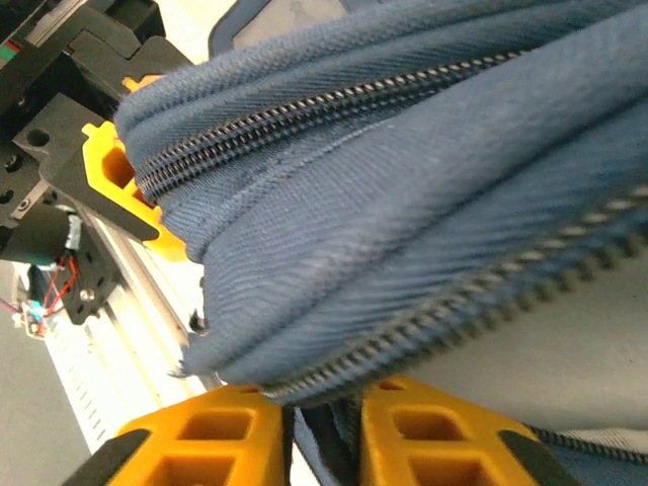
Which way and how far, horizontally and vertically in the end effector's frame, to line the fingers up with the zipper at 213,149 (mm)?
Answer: left 23 mm / up 55 mm
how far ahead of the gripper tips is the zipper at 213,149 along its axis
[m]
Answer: approximately 0.009 m
